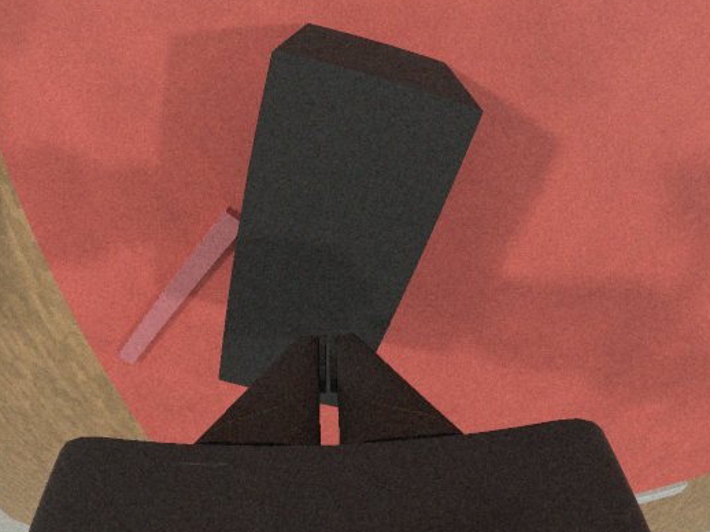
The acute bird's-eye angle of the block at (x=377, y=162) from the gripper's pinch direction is 74 degrees.
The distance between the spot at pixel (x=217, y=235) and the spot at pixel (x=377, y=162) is 127 mm.
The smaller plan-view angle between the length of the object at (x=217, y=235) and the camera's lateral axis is 48 degrees.
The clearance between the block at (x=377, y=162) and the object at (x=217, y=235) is 7 mm.
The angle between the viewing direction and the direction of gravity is 37 degrees.
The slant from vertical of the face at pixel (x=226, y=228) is 90 degrees.
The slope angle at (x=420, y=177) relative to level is 0 degrees.
